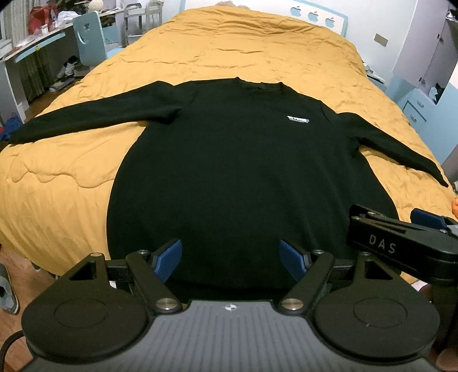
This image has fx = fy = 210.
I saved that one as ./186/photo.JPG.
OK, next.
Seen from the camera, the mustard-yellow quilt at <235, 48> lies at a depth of 99.5 cm.
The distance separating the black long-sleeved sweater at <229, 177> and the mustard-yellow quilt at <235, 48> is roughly 98.9 cm.
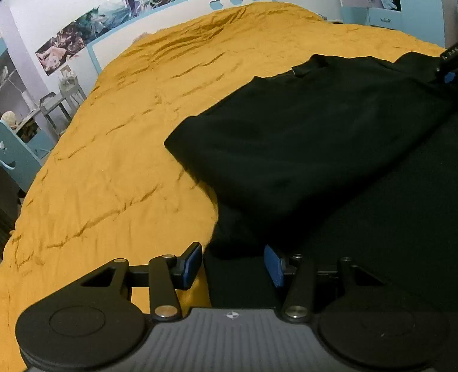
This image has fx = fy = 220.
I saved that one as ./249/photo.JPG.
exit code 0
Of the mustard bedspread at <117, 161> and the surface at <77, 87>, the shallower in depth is the mustard bedspread at <117, 161>.
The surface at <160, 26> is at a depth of 129.2 cm.
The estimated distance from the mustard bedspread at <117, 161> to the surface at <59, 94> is 140.6 cm.
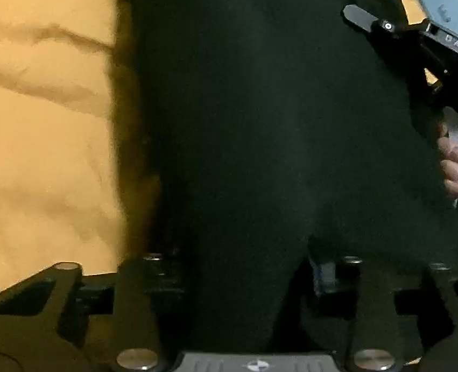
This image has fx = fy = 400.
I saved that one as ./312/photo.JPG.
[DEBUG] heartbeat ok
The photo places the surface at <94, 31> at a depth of 17.2 cm.
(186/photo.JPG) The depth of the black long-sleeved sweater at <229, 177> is 38.0 cm.
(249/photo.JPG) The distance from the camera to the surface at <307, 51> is 51.0 cm.
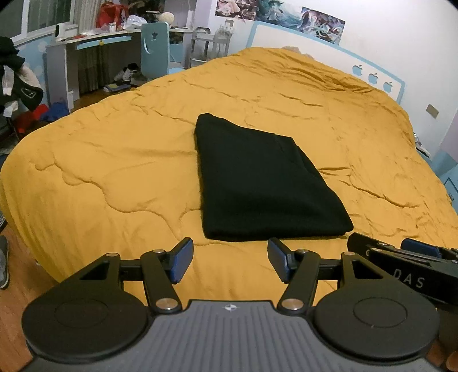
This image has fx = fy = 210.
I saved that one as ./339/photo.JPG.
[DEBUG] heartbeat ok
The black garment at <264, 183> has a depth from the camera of 32.4 cm.
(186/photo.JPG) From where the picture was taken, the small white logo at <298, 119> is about 55.4 cm away.
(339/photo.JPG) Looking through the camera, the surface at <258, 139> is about 46.0 cm away.
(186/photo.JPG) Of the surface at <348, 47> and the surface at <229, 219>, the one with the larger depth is the surface at <348, 47>.
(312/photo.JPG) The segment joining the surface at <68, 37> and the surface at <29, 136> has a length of 5.4 cm.
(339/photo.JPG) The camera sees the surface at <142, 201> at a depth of 27.3 cm.
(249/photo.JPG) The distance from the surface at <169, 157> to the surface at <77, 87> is 156.4 cm.
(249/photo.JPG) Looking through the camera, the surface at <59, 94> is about 110.2 cm away.
